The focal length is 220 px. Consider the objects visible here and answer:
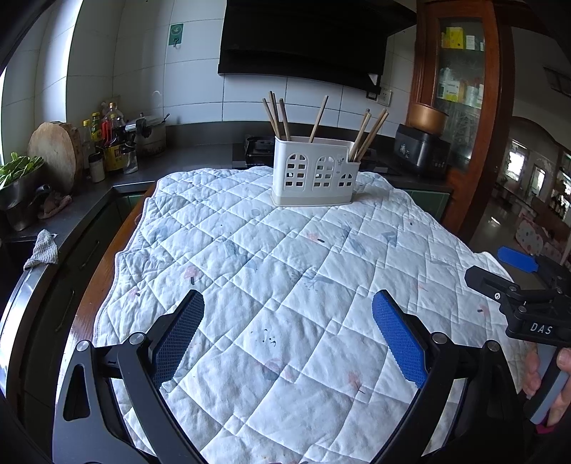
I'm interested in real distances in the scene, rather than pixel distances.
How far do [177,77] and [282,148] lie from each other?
92.8 cm

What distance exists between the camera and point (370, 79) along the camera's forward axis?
3.209 feet

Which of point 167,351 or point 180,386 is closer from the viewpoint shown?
point 167,351

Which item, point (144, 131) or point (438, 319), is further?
point (144, 131)

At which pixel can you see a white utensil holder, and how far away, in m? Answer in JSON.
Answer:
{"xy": [315, 175], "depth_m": 0.448}

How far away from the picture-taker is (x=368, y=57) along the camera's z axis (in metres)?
0.866

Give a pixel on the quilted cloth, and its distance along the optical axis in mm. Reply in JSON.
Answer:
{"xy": [286, 271], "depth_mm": 309}

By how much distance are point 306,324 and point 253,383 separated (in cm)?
9.3

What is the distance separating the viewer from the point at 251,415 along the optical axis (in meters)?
0.144

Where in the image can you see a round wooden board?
(55, 150)

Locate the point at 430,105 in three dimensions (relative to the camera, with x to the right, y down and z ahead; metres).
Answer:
(0.902, -0.797, 1.007)

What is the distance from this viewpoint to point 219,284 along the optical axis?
0.906 ft

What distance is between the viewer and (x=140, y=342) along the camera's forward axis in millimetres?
62

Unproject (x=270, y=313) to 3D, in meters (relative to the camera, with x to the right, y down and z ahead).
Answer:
(-0.021, 0.098, 0.247)

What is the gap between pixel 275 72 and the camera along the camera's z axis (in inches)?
34.51

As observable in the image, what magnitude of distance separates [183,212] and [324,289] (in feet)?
1.037

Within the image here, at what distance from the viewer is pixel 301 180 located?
449 millimetres

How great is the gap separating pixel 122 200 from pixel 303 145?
63.9cm

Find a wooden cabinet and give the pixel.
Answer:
(464, 89)

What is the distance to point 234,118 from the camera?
40.46 inches

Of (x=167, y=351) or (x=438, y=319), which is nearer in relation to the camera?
(x=167, y=351)
